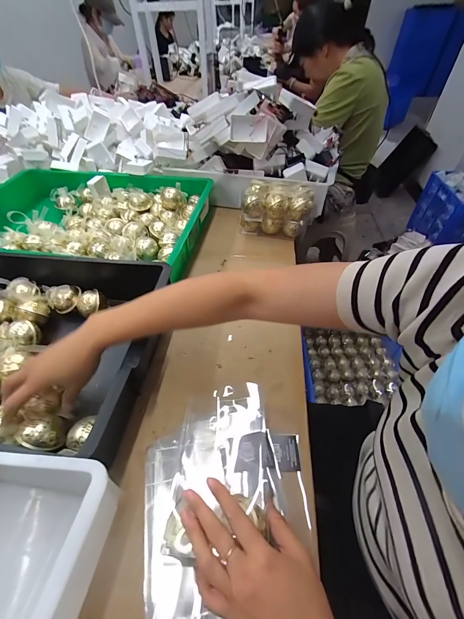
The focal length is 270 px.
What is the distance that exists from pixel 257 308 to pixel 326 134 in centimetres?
75.2

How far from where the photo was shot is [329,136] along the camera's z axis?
830 millimetres

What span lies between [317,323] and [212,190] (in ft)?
2.022

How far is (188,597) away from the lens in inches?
11.41

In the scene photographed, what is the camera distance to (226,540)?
0.874 feet

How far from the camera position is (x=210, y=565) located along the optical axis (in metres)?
0.254

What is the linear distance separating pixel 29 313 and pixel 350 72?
1212mm

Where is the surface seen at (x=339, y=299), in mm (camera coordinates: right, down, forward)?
(118, -11, 302)

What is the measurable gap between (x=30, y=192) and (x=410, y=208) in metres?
2.594

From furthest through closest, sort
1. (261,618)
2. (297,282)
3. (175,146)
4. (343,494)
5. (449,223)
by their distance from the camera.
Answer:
(449,223)
(175,146)
(343,494)
(297,282)
(261,618)

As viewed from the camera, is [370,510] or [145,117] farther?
[145,117]

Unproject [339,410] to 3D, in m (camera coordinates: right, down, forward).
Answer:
(0.238, 0.224, 0.608)

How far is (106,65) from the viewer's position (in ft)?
6.883

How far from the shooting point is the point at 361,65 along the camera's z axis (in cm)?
97.7

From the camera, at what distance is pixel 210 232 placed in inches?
29.64

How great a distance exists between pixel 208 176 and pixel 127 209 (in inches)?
9.52

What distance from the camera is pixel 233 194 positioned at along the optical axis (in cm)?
79.2

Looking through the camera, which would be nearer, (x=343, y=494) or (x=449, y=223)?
(x=343, y=494)

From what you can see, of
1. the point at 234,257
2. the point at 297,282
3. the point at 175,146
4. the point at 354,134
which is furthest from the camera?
the point at 354,134

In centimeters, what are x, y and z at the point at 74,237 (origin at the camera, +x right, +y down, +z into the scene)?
(-37.6, -17.1, 65.4)

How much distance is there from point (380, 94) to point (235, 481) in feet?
4.343

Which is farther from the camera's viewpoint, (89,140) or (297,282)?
(89,140)

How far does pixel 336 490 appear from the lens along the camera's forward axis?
55.2cm
